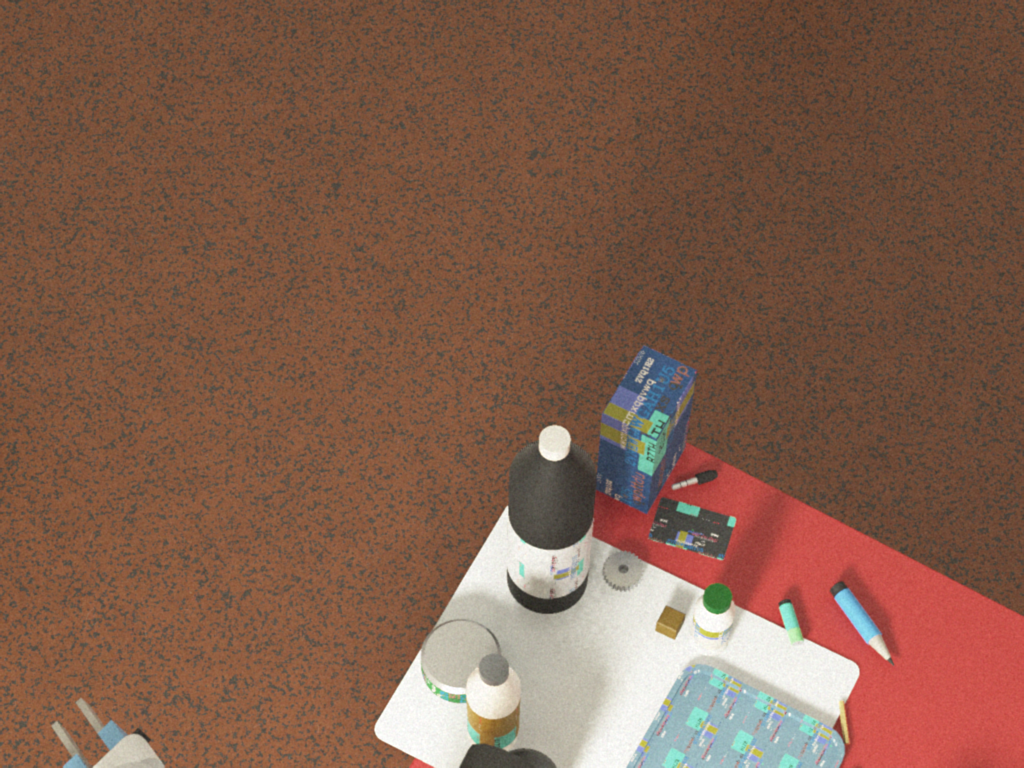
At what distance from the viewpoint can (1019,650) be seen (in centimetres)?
264.7

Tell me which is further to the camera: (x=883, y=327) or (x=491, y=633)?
(x=883, y=327)

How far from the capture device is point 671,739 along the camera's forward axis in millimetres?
2587

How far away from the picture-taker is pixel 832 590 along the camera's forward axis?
8.742ft

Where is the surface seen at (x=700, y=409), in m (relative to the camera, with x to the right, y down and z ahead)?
(0.271, 0.037, 3.572)

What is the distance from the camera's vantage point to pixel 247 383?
3.584m

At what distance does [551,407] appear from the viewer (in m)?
3.571

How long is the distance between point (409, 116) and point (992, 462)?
3.385ft

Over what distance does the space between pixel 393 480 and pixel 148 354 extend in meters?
0.414

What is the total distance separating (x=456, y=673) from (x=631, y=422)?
318 mm

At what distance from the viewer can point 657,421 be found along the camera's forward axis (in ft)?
8.476

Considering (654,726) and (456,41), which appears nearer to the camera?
(654,726)

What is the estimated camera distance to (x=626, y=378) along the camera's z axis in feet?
8.559

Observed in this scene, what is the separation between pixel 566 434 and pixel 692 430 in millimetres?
1159

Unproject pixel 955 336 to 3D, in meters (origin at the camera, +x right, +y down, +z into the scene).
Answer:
(0.649, -0.070, 3.638)

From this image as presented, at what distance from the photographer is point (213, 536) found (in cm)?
346.2

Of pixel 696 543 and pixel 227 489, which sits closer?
pixel 696 543
